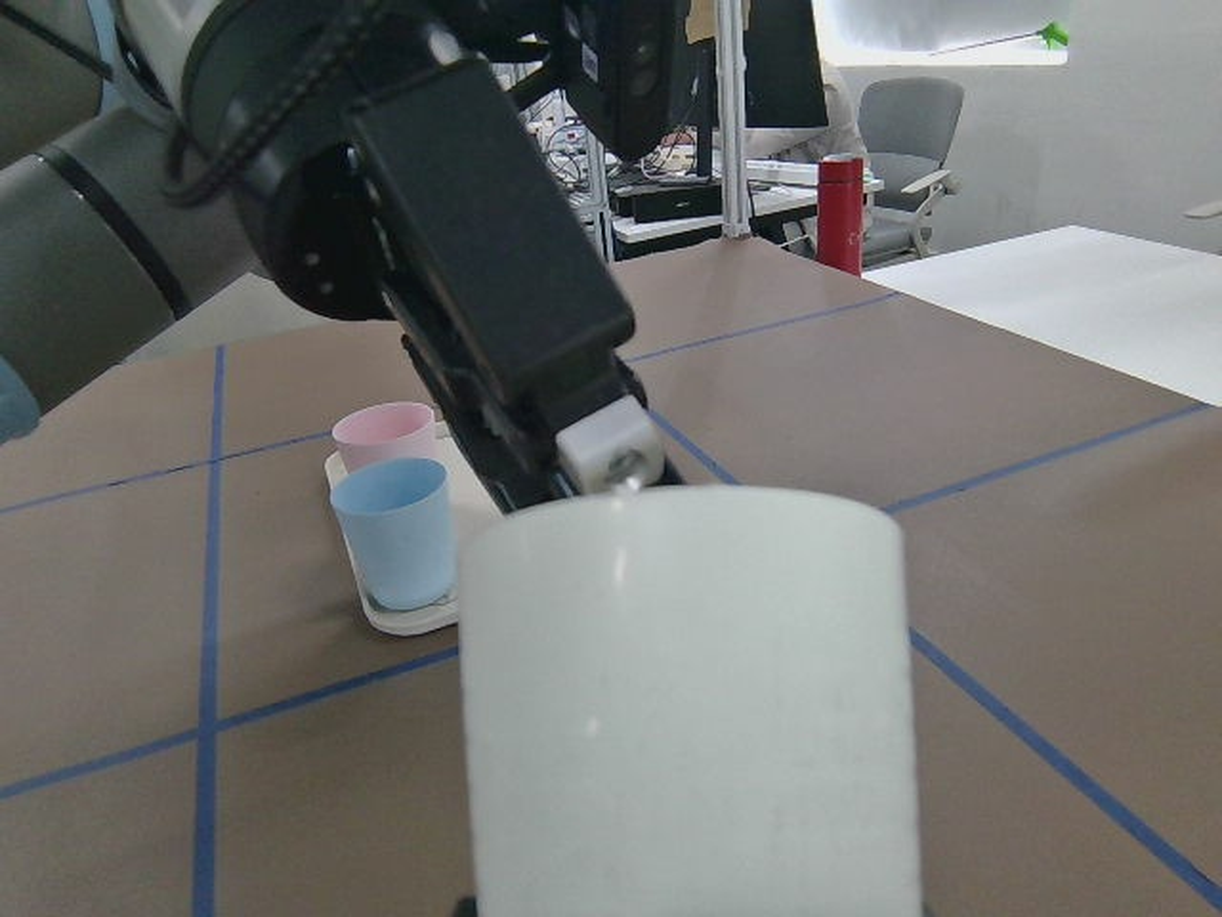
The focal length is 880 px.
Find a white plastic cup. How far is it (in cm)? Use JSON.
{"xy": [690, 688], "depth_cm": 12.8}
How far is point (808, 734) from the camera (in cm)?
13.0
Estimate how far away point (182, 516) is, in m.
0.760
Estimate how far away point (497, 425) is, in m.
0.216
